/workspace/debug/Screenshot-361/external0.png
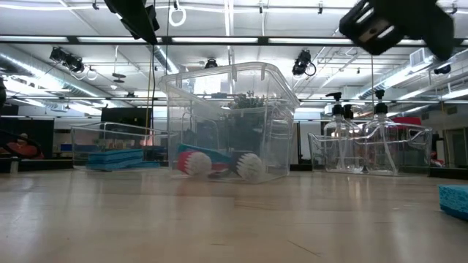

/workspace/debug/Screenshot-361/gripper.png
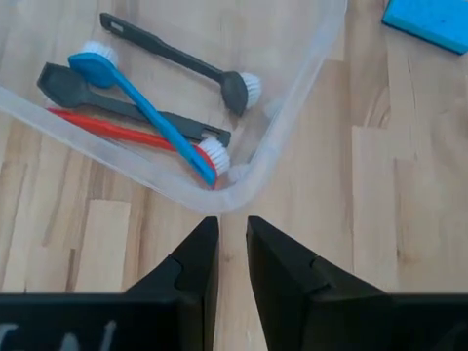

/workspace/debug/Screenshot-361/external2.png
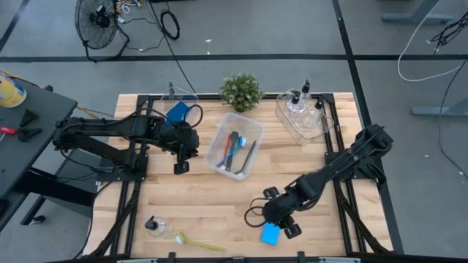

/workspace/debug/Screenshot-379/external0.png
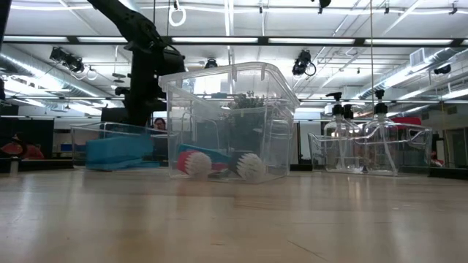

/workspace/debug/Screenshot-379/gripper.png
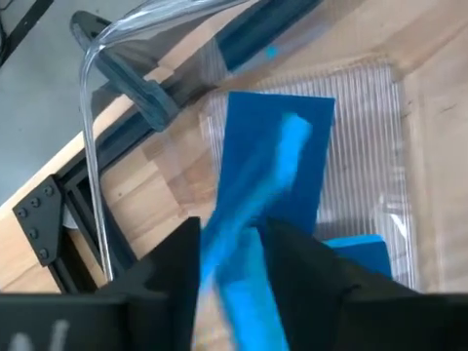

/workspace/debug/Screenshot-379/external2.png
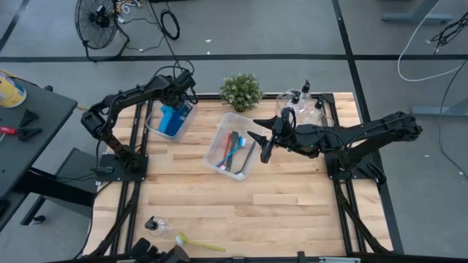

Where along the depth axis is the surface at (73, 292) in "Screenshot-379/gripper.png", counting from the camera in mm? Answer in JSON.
{"value_mm": 258}
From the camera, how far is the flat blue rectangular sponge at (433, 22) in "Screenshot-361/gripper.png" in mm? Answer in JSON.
{"value_mm": 390}
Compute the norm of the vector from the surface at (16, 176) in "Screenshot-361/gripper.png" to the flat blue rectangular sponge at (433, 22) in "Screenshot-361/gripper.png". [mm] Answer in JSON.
{"value_mm": 498}
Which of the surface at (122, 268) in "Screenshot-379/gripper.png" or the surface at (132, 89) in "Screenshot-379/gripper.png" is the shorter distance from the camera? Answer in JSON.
{"value": "surface at (132, 89) in \"Screenshot-379/gripper.png\""}
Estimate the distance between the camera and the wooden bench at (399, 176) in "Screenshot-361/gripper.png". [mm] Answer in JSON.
{"value_mm": 360}
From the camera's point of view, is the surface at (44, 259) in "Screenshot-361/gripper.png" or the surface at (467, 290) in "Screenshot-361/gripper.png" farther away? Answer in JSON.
{"value": "surface at (467, 290) in \"Screenshot-361/gripper.png\""}
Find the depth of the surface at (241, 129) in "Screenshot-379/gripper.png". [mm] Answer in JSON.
{"value_mm": 197}
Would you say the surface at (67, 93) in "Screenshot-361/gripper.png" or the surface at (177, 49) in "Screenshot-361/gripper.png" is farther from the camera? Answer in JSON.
{"value": "surface at (177, 49) in \"Screenshot-361/gripper.png\""}
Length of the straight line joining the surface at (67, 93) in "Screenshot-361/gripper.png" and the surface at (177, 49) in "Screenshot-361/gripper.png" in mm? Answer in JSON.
{"value_mm": 132}
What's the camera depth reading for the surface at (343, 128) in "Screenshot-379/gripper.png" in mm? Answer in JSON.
{"value_mm": 198}
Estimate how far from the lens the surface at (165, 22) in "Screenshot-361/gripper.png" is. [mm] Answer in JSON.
{"value_mm": 364}
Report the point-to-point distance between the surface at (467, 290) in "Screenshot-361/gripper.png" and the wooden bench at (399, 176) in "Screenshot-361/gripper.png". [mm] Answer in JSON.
{"value_mm": 133}
